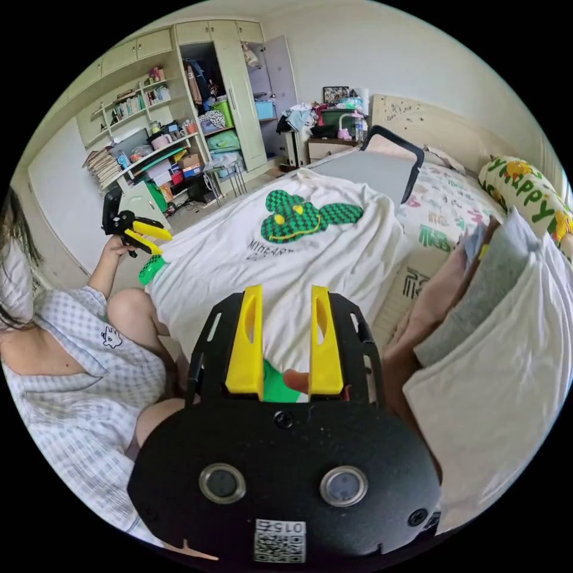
Distance, the surface at (x=388, y=178) to the surface at (x=213, y=345)? Report lengths in inches. Just the number. 32.3
What depth would a depth sensor at the camera report for the surface at (x=243, y=264)? Report lengths in inches. Just the number. 12.6
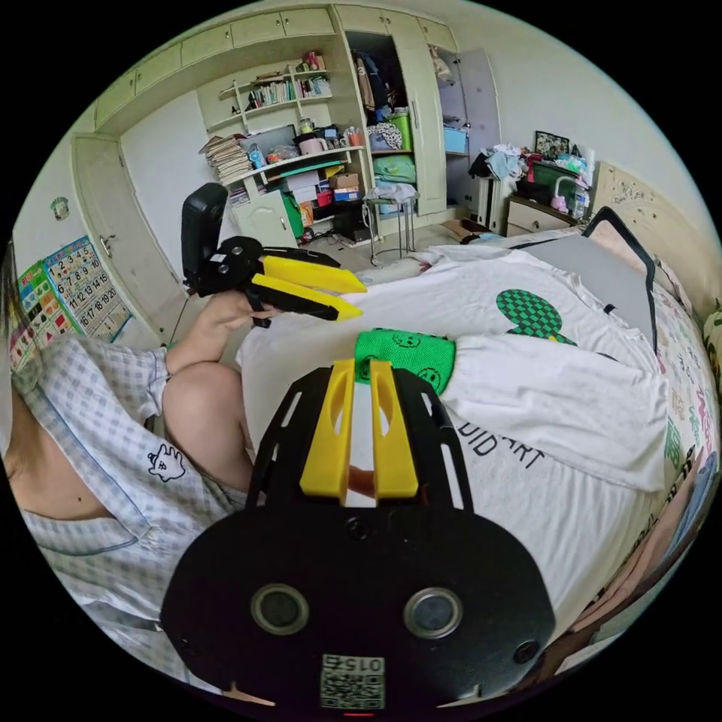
Distance, the surface at (x=241, y=222) to the surface at (x=233, y=272)? Report lengths in inches. Just the number. 68.3
What depth would a depth sensor at the camera report for the surface at (x=446, y=307)? Report lengths in inches. Just the number. 12.0
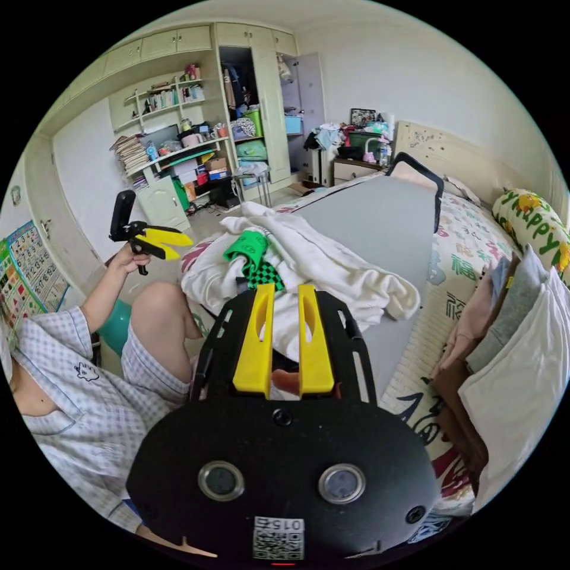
Distance, the surface at (x=326, y=172) to the surface at (x=377, y=371)? Report lengths in inches. Just the number. 84.9
What depth would a depth sensor at the camera report for the surface at (x=426, y=231)? Report lengths in inches. Just the number. 16.0
